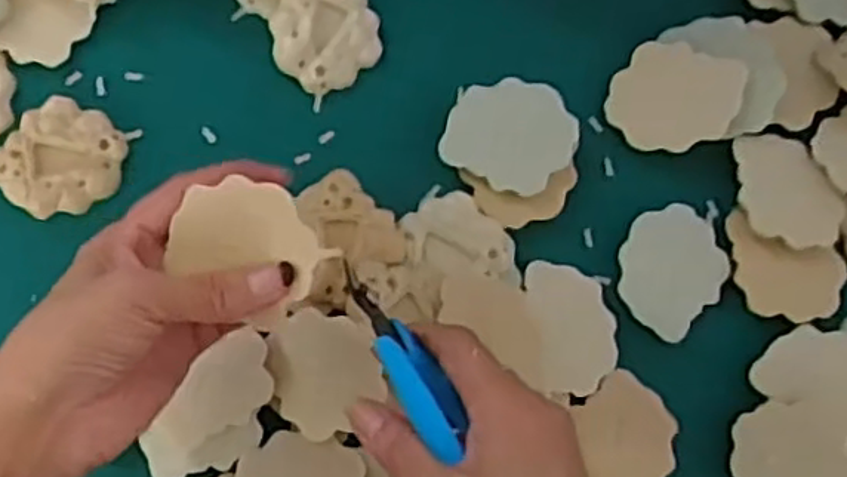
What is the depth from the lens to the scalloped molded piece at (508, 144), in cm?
46.8
